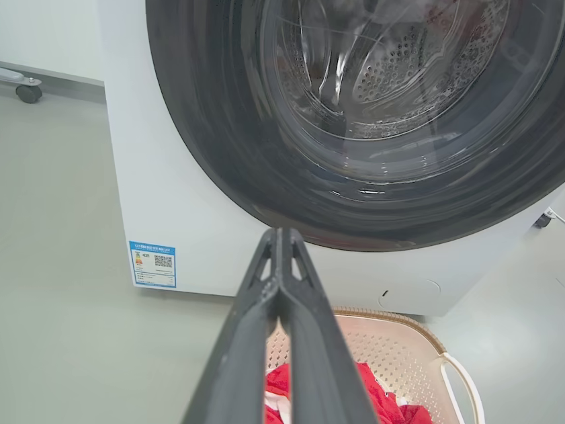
pixel [477, 356] distance from viewpoint (millimeters): 636
the basket @ [416, 347] distance from viewpoint (millimeters): 481
pixel [353, 139] distance from viewpoint (millimeters): 405
pixel [93, 306] distance from viewpoint (millimeters): 536
pixel [177, 318] distance from viewpoint (millimeters): 554
pixel [489, 48] distance from viewpoint (millimeters): 349
